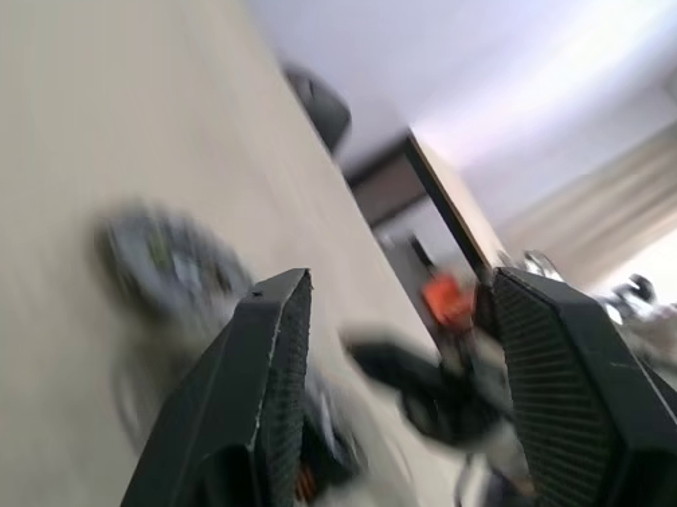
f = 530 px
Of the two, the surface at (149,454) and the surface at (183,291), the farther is the surface at (183,291).
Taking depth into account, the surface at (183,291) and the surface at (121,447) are 7.9 cm apart.
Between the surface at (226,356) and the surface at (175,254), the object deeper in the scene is the surface at (175,254).
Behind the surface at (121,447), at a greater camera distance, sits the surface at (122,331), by 3.0 cm.
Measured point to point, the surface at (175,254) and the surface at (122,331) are 5.1 cm apart.
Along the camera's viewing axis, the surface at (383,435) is 40.3 cm out.
